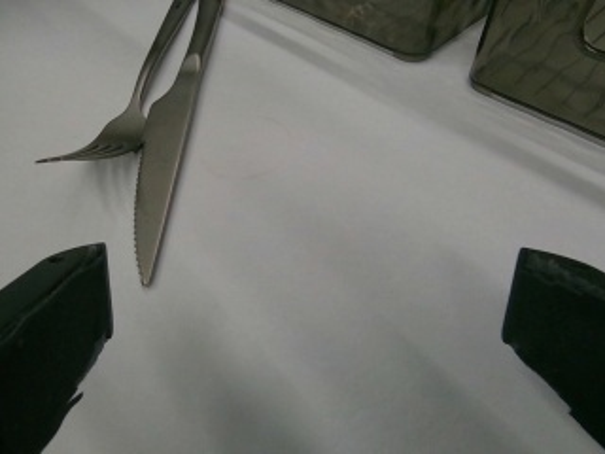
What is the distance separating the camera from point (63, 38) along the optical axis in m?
0.235

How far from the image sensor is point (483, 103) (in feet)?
0.592

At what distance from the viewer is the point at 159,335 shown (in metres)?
0.124

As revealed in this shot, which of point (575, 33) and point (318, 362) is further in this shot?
point (575, 33)

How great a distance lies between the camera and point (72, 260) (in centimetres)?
7.0

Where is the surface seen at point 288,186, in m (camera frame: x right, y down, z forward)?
(-0.006, -0.016, 0.158)

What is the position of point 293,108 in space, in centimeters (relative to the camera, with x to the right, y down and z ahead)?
(-0.4, -5.3, 18.5)

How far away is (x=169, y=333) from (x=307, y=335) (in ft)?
0.140

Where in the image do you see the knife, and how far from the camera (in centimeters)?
(169, 150), 17.0 centimeters

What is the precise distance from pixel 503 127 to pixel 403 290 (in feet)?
0.285

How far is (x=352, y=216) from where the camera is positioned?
0.487ft

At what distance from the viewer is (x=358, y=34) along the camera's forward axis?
0.216m

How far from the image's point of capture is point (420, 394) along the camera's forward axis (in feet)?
0.368

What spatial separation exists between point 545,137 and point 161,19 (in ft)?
0.697

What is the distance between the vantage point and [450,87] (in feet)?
0.614

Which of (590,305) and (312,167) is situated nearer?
(590,305)

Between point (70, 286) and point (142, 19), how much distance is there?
0.759 ft

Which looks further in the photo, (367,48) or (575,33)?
(367,48)
